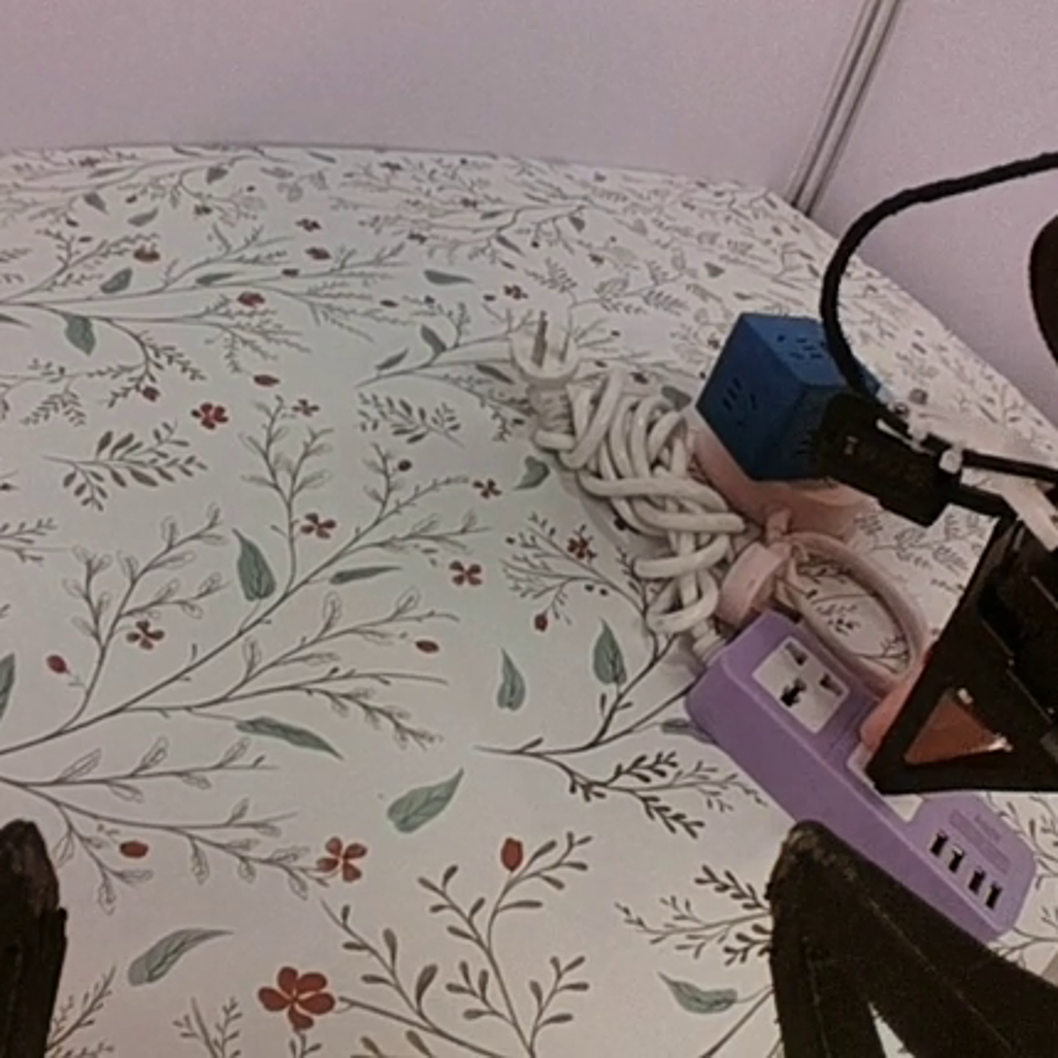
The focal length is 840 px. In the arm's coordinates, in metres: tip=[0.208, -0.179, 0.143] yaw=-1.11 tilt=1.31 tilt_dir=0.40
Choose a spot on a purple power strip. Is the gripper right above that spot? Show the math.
Purple power strip: pixel (778, 701)
Going straight down, the gripper lands at: (286, 1054)
Gap right in the image ≈ 0.162 m
Gap up in the image ≈ 0.117 m
Image right, in the arm's axes = (cos(yaw), sin(yaw)) = (cos(-1.11), sin(-1.11)) = (0.445, -0.896)
Image up, in the arm's axes = (-sin(yaw), cos(yaw)) = (0.896, 0.445)
Move = gap right × image right + gap up × image up = 0.162 × (0.445, -0.896) + 0.117 × (0.896, 0.445) = (0.177, -0.093) m
Goal = tip + move = (0.208, -0.179) + (0.177, -0.093) = (0.385, -0.272) m
Length of the move = √(0.177² + (-0.093)²) = 0.200 m
Lined up (within 0.02 m)? 0.200 ≥ 0.02, so no
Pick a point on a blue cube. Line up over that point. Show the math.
Blue cube: pixel (773, 381)
Going straight down, the gripper lands at: (286, 1054)
Gap right in the image ≈ 0.182 m
Gap up in the image ≈ 0.258 m
Image right, in the arm's axes = (cos(yaw), sin(yaw)) = (cos(-1.11), sin(-1.11)) = (0.445, -0.896)
Image up, in the arm's axes = (-sin(yaw), cos(yaw)) = (0.896, 0.445)
Move = gap right × image right + gap up × image up = 0.182 × (0.445, -0.896) + 0.258 × (0.896, 0.445) = (0.312, -0.048) m
Goal = tip + move = (0.208, -0.179) + (0.312, -0.048) = (0.520, -0.227) m
Length of the move = √(0.312² + (-0.048)²) = 0.316 m
Lined up already (within 0.02 m)? 0.316 ≥ 0.02, so no
